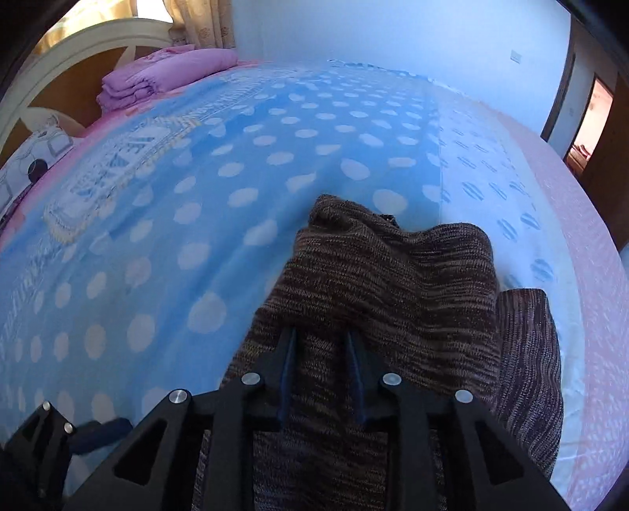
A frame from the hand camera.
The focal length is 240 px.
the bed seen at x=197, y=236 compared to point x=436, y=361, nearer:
Point x=436, y=361.
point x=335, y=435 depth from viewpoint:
0.087 m.
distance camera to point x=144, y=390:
0.114 m.
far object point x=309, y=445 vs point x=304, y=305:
Point x=304, y=305.
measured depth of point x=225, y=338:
0.138 m.
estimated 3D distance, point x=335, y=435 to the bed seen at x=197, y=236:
0.178 m.
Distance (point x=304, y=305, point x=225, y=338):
0.061 m.
